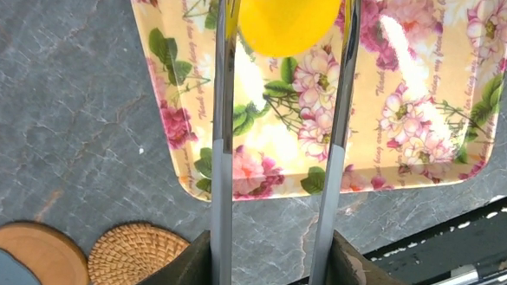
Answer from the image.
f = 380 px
1. Across the image, toward the tray at pixel (436, 25), which way does the woven coaster at pixel (138, 247) need to go? Left or right?
A. right
B. left
A
2. Looking at the picture, is the tray at pixel (436, 25) down or up from the woven coaster at pixel (138, 247)? Just say which.
A. down
B. up
B
3. Moving forward 0.039m, would the gripper's fingertips go farther than the woven coaster at pixel (138, 247)?
A. No
B. Yes
A
4. Say the robot moves its gripper 0.06m forward in the direction it's pointing. Would the fingertips end up short of where they'd be level with the tray at pixel (436, 25)?
A. No
B. Yes
B
